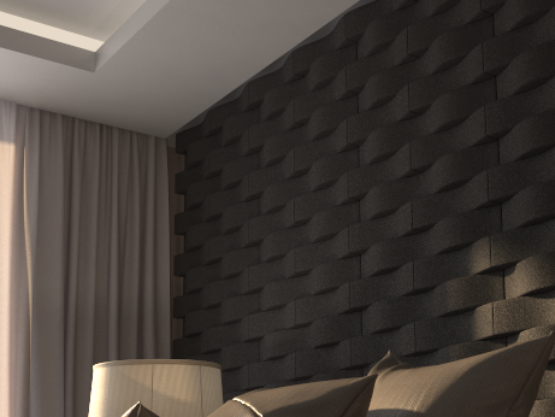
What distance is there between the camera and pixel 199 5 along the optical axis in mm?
4010

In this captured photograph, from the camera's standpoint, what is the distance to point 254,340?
14.6 ft

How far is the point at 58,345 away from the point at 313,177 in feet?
4.93

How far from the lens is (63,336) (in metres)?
4.89

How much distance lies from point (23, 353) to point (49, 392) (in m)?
0.21

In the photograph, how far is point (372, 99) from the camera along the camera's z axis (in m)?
3.73

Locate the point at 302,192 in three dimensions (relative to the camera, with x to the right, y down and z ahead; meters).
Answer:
(0.10, -0.06, 4.22)

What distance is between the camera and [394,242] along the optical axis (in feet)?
11.6

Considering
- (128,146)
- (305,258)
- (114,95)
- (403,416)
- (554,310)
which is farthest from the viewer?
(128,146)

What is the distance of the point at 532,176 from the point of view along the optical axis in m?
2.95

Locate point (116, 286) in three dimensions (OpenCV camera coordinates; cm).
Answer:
(-71, 36, 507)

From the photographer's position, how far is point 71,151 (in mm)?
5212

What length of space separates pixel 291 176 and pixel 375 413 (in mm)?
2077

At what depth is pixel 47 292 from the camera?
4930 mm

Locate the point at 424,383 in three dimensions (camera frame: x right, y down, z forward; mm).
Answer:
(304, 370, 2224)

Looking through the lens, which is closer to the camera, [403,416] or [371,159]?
[403,416]

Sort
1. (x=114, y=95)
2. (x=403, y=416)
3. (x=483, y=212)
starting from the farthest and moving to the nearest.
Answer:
(x=114, y=95), (x=483, y=212), (x=403, y=416)

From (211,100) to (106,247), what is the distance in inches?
34.2

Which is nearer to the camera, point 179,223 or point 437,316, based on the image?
point 437,316

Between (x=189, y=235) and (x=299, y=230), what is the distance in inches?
38.7

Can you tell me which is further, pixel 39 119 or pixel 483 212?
pixel 39 119

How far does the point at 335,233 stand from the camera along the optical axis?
12.8ft

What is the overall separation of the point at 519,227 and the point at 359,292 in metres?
0.86
